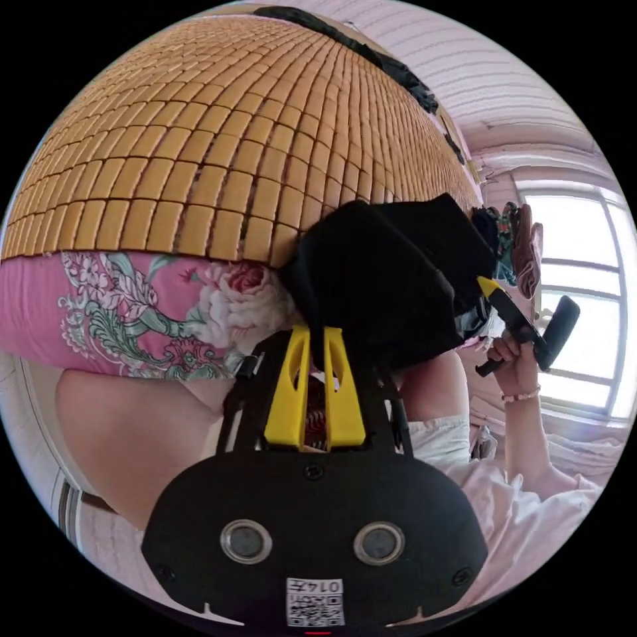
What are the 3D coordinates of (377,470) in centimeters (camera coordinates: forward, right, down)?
(4.5, 1.7, 4.4)

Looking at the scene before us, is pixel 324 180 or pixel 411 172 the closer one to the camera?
pixel 324 180

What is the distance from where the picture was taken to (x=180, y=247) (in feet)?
0.429

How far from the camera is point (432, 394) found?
1.612ft

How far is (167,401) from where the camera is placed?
16.4 cm

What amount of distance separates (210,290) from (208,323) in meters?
0.032

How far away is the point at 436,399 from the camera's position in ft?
1.531

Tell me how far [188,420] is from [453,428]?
55.8cm

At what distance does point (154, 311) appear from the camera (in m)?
0.130

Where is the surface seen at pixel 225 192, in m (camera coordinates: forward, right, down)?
(0.143, -0.095, -0.130)

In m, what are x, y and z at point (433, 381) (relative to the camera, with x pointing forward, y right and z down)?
(0.532, 0.363, 0.186)

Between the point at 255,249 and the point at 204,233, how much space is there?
2.05 inches

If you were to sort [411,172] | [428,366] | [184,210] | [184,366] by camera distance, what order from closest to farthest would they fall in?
[184,210] → [184,366] → [411,172] → [428,366]

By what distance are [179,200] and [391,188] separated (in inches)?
13.81

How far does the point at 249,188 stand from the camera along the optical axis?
0.507 ft

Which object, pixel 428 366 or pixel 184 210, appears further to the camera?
pixel 428 366

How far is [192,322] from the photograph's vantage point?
0.152 metres

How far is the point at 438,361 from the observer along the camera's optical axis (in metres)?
0.593

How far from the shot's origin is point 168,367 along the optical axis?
0.155m

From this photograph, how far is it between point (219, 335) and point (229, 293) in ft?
0.141

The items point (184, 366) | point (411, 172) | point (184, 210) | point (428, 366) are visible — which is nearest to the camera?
point (184, 210)

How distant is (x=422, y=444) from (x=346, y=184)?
1.742 ft

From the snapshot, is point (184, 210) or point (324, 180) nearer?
point (184, 210)
